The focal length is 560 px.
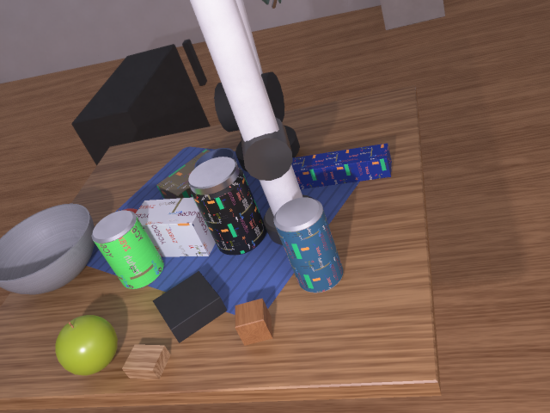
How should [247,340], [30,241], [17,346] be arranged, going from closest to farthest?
[247,340]
[17,346]
[30,241]

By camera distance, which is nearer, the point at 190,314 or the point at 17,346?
the point at 190,314

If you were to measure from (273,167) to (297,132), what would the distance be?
363 mm

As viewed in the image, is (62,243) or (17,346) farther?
(62,243)

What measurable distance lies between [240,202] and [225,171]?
2.00 inches

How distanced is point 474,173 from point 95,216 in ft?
4.658

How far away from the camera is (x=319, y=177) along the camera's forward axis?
942mm

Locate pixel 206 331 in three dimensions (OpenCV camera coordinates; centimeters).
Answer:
(-9.5, 17.3, 77.3)

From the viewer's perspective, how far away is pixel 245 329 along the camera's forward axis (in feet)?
2.339

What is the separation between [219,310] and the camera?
0.783m

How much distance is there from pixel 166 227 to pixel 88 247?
153mm

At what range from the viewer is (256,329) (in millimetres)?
713

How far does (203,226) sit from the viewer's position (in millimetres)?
889

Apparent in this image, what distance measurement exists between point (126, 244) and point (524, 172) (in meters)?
1.565

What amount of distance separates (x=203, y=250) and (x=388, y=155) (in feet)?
1.109

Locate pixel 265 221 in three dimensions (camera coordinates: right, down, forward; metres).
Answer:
(-0.014, 0.023, 0.867)

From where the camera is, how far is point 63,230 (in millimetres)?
1040

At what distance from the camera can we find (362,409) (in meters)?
1.434

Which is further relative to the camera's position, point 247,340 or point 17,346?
point 17,346

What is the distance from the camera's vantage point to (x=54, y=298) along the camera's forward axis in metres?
0.943

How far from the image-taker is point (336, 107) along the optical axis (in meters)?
1.155

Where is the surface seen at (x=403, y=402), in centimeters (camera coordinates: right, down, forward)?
(32.6, 49.7, 141.6)

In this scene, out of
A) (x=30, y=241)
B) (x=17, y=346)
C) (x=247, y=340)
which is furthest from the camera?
(x=30, y=241)
